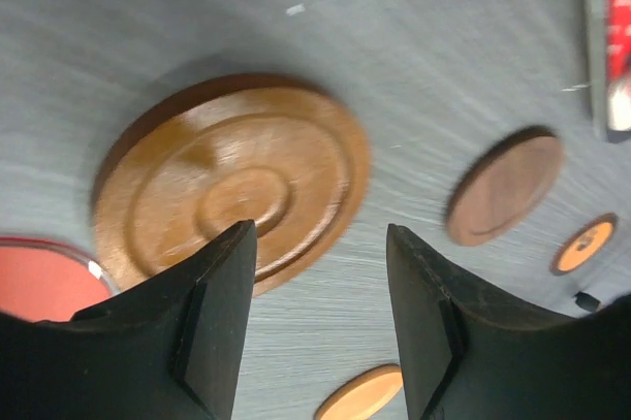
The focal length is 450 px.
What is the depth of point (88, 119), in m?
0.132
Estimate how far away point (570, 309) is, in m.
0.582
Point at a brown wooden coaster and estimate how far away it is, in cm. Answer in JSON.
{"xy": [246, 149], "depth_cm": 16.0}
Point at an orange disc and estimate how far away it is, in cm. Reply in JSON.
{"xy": [593, 236], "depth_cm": 43.1}
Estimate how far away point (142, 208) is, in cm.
15.2
